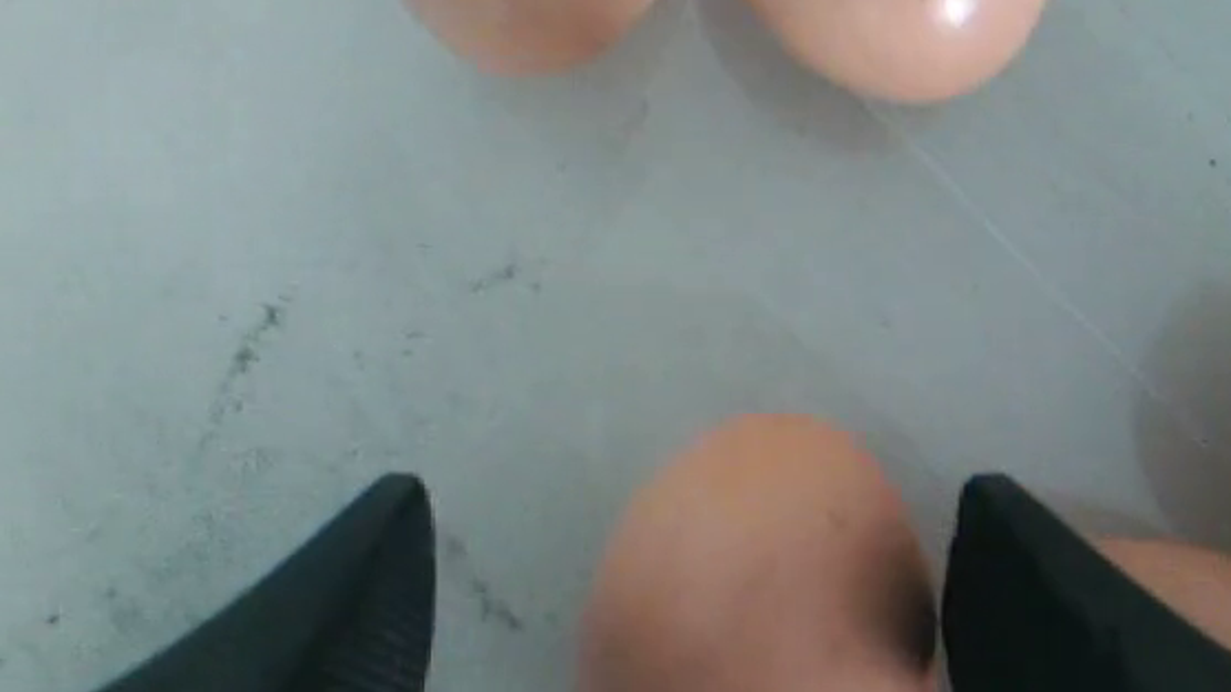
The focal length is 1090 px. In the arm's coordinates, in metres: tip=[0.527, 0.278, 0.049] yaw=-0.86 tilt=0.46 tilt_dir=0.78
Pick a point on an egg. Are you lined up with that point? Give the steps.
Egg: pixel (763, 620)
Going straight down, the gripper lands at: (698, 548)
Error right in the image ≈ 0.007 m
Error up in the image ≈ -0.004 m
Image right, in the arm's axes = (cos(yaw), sin(yaw)) = (cos(-0.86), sin(-0.86)) = (0.652, -0.758)
Image up, in the arm's axes = (-sin(yaw), cos(yaw)) = (0.758, 0.652)
Move = error right × image right + error up × image up = 0.007 × (0.652, -0.758) + (-0.004) × (0.758, 0.652) = (0.002, -0.008) m
New position = tip + move = (0.527, 0.278) + (0.002, -0.008) = (0.529, 0.270) m
Length of the move = √(0.002² + (-0.008)²) = 0.008 m
Lined up (within 0.02 m)? 0.008 < 0.02, so yes
